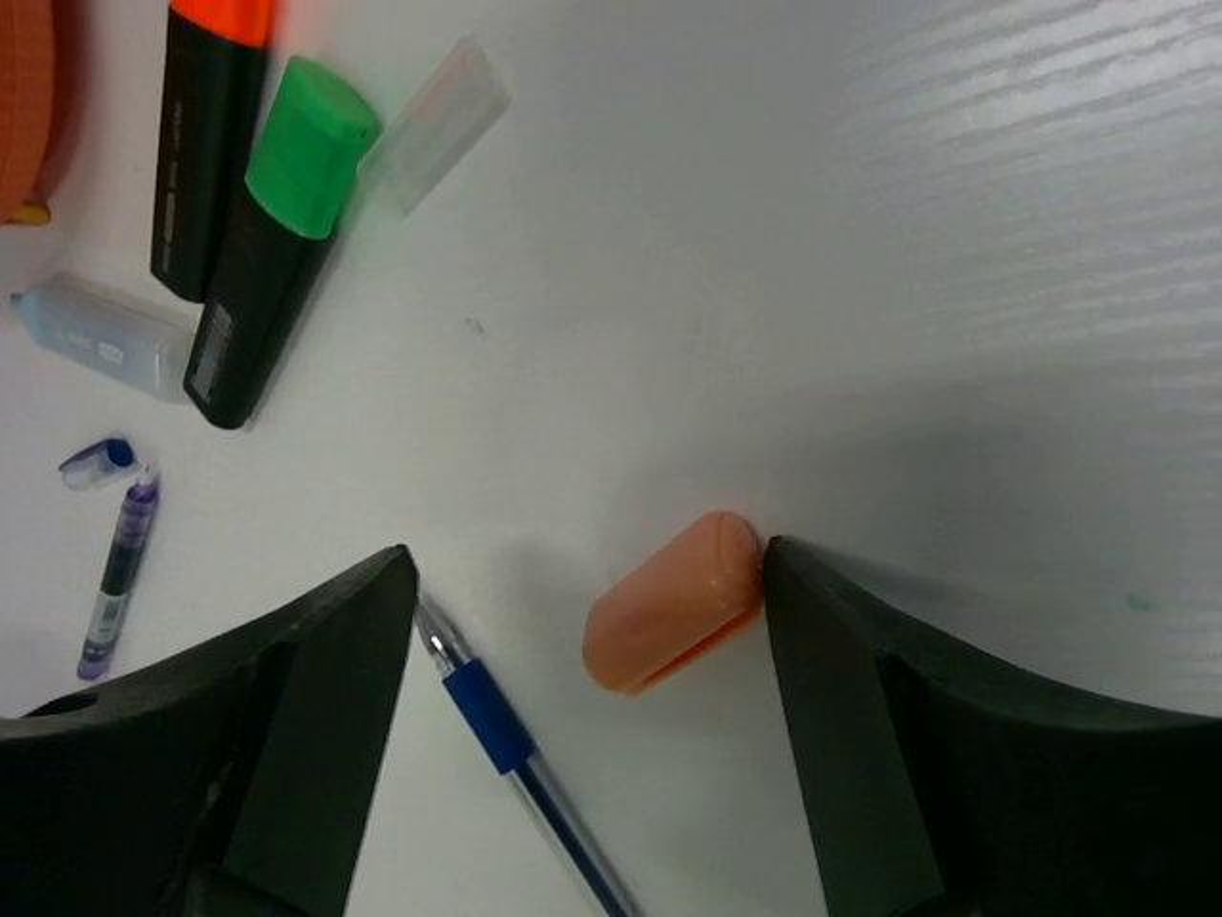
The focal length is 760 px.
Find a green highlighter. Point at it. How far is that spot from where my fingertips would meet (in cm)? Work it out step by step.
Where the fingertips would meet: at (588, 562), depth ≈ 14.9 cm
Green highlighter: at (319, 132), depth ≈ 17.3 cm
Ahead = object depth - fingertip depth = 17.3 - 14.9 = 2.4 cm
Right of the fingertips ≈ -6.3 cm
Down from the fingertips ≈ -9.6 cm
Straight-line distance = sqrt(ahead^2 + right^2 + down^2) = sqrt(2.4^2 + (-6.3)^2 + (-9.6)^2) = 11.7 cm
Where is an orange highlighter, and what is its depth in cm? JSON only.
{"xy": [218, 39], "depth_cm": 18.3}
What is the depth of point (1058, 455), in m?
0.13
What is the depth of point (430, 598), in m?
0.21
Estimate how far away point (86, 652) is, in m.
0.30
